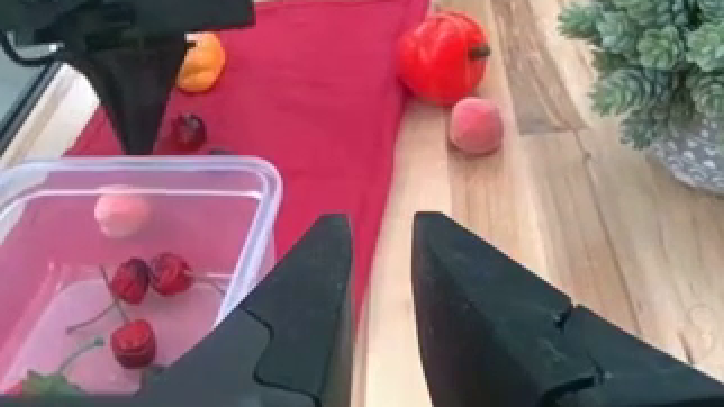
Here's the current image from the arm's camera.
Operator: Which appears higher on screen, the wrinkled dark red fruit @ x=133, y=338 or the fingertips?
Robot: The fingertips.
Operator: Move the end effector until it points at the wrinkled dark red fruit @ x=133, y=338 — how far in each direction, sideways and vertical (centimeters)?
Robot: 9.6 centimeters left; 16.6 centimeters down.
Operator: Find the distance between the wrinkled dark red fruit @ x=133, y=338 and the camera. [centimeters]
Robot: Approx. 34.7 centimeters.
